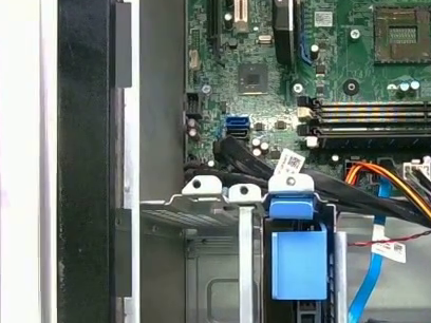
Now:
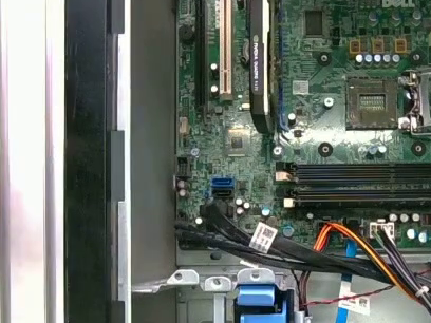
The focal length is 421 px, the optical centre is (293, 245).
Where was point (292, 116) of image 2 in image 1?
[314, 48]
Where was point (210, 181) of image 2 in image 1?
[224, 121]
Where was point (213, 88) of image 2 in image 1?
[227, 16]
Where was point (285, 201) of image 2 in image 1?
[308, 139]
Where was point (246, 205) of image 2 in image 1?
[264, 146]
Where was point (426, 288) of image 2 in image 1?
out of view
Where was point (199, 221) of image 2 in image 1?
[211, 163]
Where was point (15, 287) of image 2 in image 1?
[5, 243]
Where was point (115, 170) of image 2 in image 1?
[121, 49]
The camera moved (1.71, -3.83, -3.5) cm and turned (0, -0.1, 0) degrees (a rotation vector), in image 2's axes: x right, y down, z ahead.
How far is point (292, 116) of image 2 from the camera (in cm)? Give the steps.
Match in image 1: (314, 48)
Lens distortion: small
With the camera's turn undone = (314, 48) rotated by (0, 0.1, 0) degrees = (315, 48)
Parallax in y = 48 - 116 = -68 px
Pixels from centre = 48 - 245 = -197 px
Depth = (focal length · move down - pixels from centre · move ahead) / parallax = (421 · (-3.83) - (-197) · (-3.5)) / (-68) = (-1612.43 - 689.5) / (-68) = -2301.93 / (-68) = 33.9 cm
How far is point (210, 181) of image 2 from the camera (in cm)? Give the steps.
Match in image 1: (224, 121)
Lens distortion: small
With the camera's turn undone = (224, 121) rotated by (0, 0.1, 0) degrees = (225, 121)
Parallax in y = 121 - 181 = -60 px
Pixels from centre = 121 - 245 = -124 px
Depth = (focal length · move down - pixels from centre · move ahead) / parallax = (421 · (-3.83) - (-124) · (-3.5)) / (-60) = (-1612.43 - 434) / (-60) = -2046.43 / (-60) = 34.1 cm
